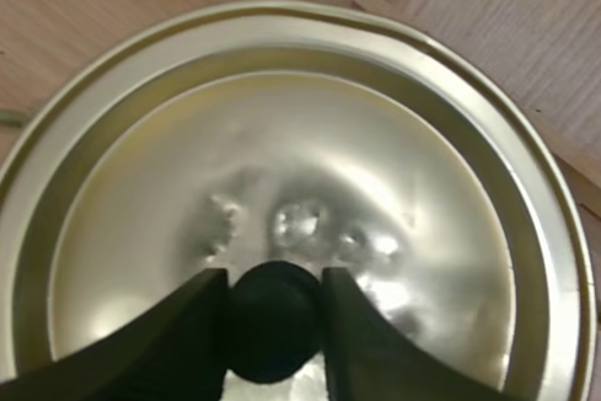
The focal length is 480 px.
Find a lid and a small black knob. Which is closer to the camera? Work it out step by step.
Lid: pixel (345, 161), depth: about 14.2 cm
Small black knob: pixel (274, 331), depth: about 11.3 cm
Depths: 11.3 < 14.2
Closer to the camera: small black knob
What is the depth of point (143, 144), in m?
0.141
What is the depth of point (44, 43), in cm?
22.3
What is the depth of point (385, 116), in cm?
14.2
